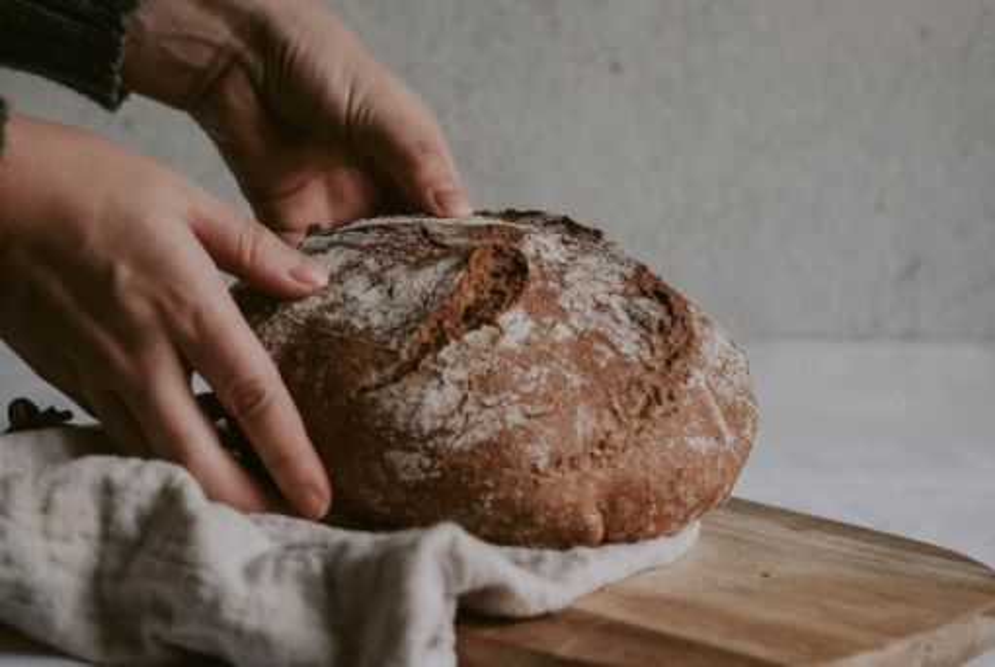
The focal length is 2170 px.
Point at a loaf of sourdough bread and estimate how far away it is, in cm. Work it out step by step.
Pixel: (508, 383)
Endpoints: (246, 316), (750, 441)
Apparent span = √((750 - 246)² + (441 - 316)²) = 519 px
Physical span ≈ 19.5 cm
Depth = focal length · physical span / apparent span = 2170 · 19.5 / 519 = 81.5 cm
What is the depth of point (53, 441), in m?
0.845
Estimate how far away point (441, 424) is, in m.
0.794
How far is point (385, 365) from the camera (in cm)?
80.9
